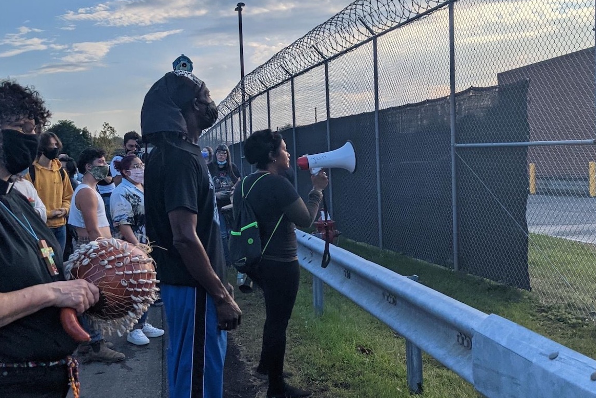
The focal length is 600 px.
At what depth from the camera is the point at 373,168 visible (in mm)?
9546

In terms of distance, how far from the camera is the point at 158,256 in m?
3.17

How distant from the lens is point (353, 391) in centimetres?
423

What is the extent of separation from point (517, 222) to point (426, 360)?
2.41 metres

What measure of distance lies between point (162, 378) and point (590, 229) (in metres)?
6.25

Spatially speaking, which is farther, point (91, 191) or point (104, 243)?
point (91, 191)

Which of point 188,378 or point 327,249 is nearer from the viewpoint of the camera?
point 188,378

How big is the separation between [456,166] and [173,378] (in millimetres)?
5088

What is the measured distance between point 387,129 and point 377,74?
33.4 inches

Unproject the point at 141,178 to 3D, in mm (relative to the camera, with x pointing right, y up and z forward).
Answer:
(-1564, 204, 5977)

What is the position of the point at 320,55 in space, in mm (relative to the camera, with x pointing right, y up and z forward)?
(411, 2572, 10709)

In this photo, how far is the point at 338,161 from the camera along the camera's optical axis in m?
8.05

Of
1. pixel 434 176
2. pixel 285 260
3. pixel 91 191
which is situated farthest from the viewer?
pixel 434 176

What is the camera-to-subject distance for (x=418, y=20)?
766cm

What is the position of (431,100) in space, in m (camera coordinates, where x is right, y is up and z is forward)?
(1.76, 1.30, 7.87)

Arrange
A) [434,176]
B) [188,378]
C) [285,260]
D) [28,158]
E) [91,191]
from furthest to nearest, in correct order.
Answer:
1. [434,176]
2. [91,191]
3. [285,260]
4. [188,378]
5. [28,158]

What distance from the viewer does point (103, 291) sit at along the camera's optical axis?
88.6 inches

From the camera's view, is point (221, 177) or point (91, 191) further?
point (221, 177)

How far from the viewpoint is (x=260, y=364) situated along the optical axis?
468cm

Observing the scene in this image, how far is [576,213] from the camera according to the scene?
6.74 meters

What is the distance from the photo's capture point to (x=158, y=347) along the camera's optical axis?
6026 mm

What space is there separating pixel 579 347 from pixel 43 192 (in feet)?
18.8

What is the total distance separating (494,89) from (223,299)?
4.82m
